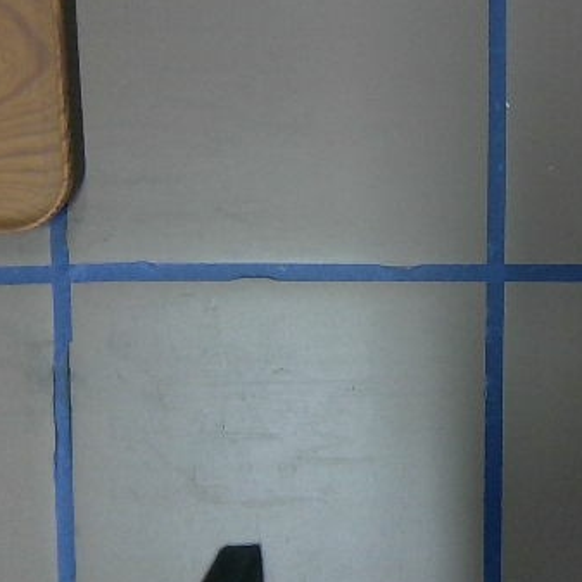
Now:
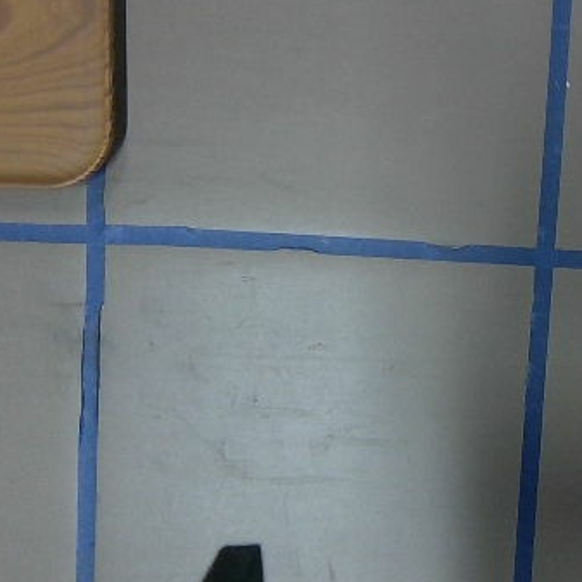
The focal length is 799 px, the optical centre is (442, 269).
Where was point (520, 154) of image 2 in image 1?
[466, 174]
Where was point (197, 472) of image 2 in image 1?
[171, 499]
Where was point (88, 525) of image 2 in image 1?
[68, 557]
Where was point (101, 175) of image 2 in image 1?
[62, 216]
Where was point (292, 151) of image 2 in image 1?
[246, 183]
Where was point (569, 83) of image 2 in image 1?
[509, 104]
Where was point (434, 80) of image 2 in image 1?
[379, 107]
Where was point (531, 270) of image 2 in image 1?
[482, 285]
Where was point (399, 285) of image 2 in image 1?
[357, 307]
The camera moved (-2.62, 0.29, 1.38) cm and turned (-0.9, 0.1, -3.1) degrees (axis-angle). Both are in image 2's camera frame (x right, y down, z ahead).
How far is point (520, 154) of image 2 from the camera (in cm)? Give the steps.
Match in image 1: (466, 174)
Lens distortion: small
Corrected for the turn = (466, 174) rotated by (0.9, -0.1, 3.1) degrees = (470, 163)
Parallax in x = 470 − 520 = -50 px
Pixels from centre = 470 − 442 = 28 px
Depth = (focal length × move right − pixels from centre × move ahead) / parallax = (799 × (-2.62) − 28 × 1.38) / (-50) = (-2093.38 − 38.64) / (-50) = -2132.02 / (-50) = 42.6 cm
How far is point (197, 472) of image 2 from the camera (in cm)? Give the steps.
Match in image 1: (171, 499)
Lens distortion: small
Corrected for the turn = (171, 499) rotated by (0.9, -0.1, 3.1) degrees = (159, 471)
Parallax in x = 159 − 197 = -38 px
Pixels from centre = 159 − 442 = -283 px
Depth = (focal length × move right − pixels from centre × move ahead) / parallax = (799 × (-2.62) − (-283) × 1.38) / (-38) = (-2093.38 − (-390.54)) / (-38) = -1702.84 / (-38) = 44.8 cm
